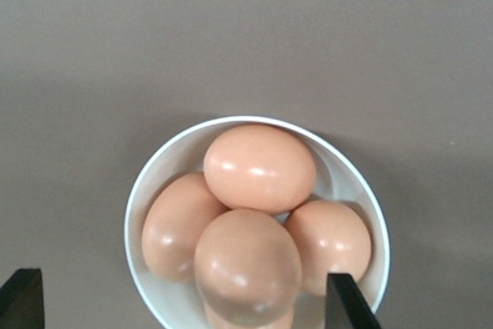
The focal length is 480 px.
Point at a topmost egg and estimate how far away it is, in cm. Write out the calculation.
Position in the image: (258, 166)
Endpoints: (204, 158), (316, 177)
Size in the image = √((316 − 204)² + (177 − 158)²) = 114 px
Real size ≈ 4.9 cm
Depth = focal length × real size ÷ size in the image = 480 × 4.9 ÷ 114 = 20.6 cm
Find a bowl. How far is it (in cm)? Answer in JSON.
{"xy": [174, 303], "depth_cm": 23.2}
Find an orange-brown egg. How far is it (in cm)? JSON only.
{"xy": [330, 234], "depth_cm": 20.2}
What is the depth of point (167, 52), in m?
0.262
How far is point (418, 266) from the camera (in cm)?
24.6
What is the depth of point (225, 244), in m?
0.188
